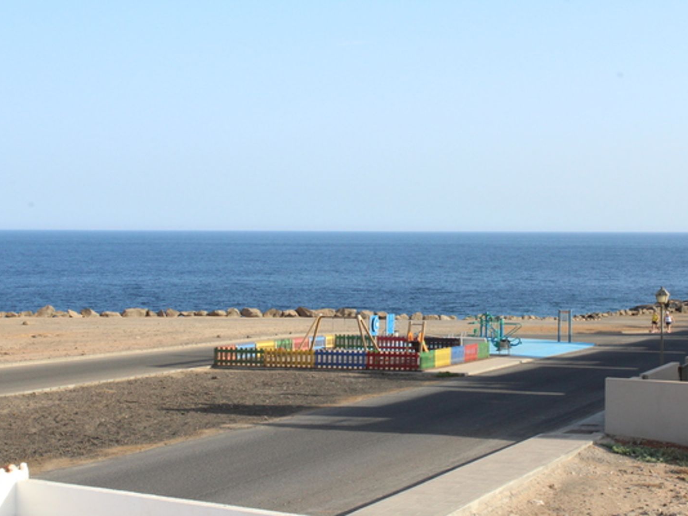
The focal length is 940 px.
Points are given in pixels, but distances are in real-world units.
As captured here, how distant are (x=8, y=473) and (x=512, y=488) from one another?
690cm

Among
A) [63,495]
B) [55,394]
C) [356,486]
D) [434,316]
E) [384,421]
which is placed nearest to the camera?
[63,495]

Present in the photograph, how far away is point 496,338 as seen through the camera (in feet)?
127

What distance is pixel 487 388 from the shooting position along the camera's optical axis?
26.1 m

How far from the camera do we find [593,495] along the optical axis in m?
13.5

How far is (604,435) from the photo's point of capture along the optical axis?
1797cm

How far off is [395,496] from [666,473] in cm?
491

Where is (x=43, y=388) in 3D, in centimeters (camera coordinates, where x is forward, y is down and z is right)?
(2583, 354, -813)

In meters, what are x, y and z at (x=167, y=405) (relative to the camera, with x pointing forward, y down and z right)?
(23.04, 3.57, -4.28)

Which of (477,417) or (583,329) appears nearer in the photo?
(477,417)

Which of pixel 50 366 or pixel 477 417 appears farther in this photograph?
pixel 50 366

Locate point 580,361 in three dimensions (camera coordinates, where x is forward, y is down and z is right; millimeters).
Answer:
(33164, 3710, 8432)

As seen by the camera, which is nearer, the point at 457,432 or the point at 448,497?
the point at 448,497

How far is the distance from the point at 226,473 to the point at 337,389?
11072 mm

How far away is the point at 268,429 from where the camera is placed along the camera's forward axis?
1968cm

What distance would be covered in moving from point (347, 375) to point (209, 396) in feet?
20.1

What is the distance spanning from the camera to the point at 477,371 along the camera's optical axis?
29982 mm

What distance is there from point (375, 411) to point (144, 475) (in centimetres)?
797

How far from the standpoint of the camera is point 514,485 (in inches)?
542

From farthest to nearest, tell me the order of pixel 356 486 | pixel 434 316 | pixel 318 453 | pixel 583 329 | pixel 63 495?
pixel 434 316
pixel 583 329
pixel 318 453
pixel 356 486
pixel 63 495

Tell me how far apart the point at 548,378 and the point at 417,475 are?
1425cm

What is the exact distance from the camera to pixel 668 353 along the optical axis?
3642cm

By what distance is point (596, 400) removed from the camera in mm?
23463
